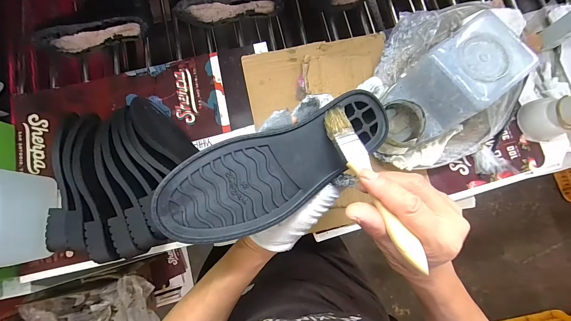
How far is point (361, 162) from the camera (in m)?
0.217
